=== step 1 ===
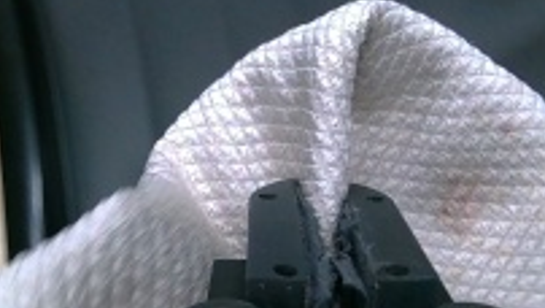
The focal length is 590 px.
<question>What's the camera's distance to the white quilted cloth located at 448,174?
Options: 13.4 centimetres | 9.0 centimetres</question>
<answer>13.4 centimetres</answer>
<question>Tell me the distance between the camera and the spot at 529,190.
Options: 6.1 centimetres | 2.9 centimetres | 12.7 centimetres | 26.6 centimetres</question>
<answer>12.7 centimetres</answer>
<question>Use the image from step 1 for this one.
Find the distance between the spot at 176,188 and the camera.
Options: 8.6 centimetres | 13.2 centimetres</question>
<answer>13.2 centimetres</answer>
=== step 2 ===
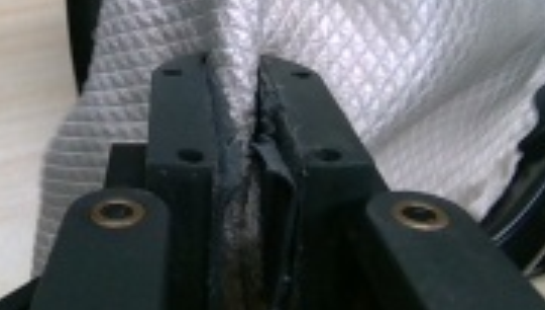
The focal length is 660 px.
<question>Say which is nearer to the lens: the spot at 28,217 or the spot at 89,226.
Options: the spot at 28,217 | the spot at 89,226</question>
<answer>the spot at 89,226</answer>
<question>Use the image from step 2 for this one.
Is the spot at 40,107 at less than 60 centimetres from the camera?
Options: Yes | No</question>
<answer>Yes</answer>
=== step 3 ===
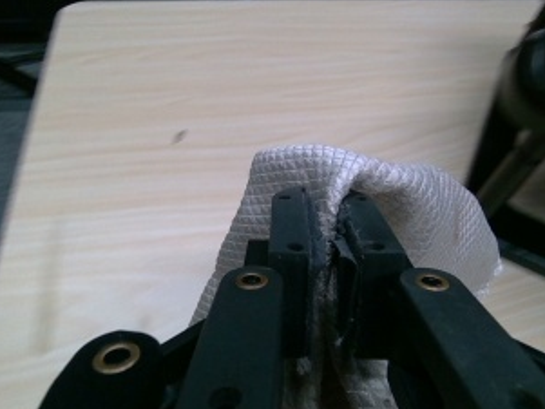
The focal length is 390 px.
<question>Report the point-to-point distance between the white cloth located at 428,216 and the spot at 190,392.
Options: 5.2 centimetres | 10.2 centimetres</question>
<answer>10.2 centimetres</answer>
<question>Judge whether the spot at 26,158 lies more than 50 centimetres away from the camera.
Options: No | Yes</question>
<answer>No</answer>
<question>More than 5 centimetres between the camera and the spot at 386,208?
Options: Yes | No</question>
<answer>Yes</answer>
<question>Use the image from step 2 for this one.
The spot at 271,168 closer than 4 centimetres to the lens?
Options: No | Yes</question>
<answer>No</answer>
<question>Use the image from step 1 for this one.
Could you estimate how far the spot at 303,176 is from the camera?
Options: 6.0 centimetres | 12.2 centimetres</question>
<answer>12.2 centimetres</answer>
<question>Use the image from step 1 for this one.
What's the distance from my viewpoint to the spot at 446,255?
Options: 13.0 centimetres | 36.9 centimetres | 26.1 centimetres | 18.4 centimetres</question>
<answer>13.0 centimetres</answer>
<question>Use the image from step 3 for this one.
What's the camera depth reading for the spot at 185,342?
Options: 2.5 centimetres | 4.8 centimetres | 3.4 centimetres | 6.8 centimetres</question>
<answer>6.8 centimetres</answer>
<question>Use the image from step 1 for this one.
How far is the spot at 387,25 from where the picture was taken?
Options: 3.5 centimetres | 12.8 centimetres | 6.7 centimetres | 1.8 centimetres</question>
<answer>12.8 centimetres</answer>
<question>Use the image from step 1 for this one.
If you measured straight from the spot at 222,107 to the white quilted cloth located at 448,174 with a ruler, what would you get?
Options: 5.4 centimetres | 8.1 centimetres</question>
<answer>5.4 centimetres</answer>
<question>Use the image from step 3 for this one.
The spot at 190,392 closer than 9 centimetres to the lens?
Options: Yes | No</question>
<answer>Yes</answer>
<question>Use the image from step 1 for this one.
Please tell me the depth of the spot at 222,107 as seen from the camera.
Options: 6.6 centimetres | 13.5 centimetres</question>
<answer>13.5 centimetres</answer>
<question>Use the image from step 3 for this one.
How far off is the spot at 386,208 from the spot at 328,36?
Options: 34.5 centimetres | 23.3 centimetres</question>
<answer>34.5 centimetres</answer>
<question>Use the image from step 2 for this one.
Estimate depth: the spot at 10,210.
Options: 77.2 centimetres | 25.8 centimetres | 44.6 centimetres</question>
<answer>25.8 centimetres</answer>
